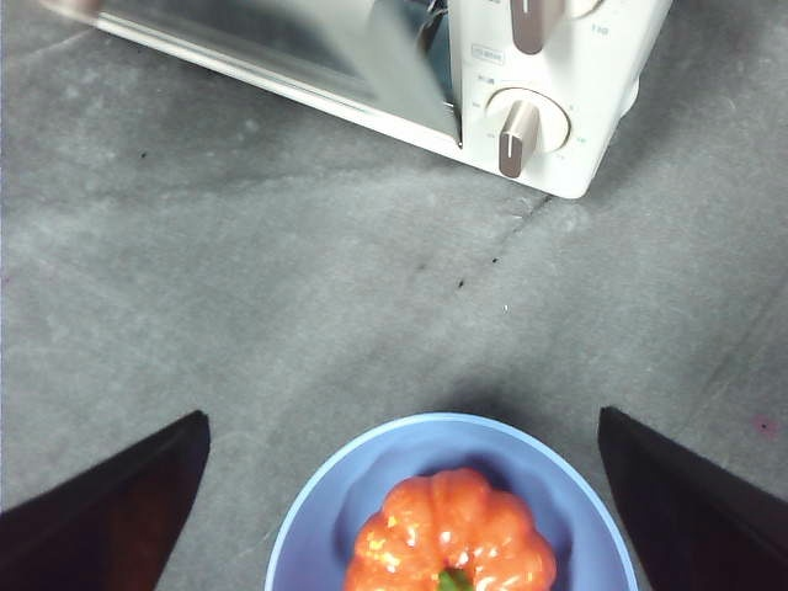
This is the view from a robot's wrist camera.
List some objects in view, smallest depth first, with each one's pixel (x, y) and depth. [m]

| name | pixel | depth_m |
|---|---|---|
| orange pumpkin | [443, 531] | 0.201 |
| white toaster oven | [531, 92] | 0.216 |
| blue bowl | [313, 547] | 0.228 |

